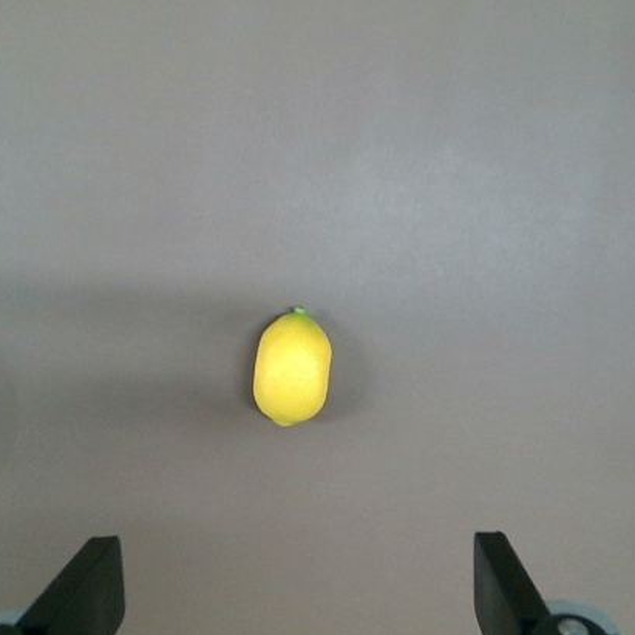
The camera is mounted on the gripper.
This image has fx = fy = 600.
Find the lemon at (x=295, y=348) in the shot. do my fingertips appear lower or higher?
Lower.
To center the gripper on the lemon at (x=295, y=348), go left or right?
Left.
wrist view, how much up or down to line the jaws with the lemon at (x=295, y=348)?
Up by 0.9cm.
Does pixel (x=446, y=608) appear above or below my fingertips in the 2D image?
Below.
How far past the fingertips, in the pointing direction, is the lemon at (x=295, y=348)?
28.3cm.
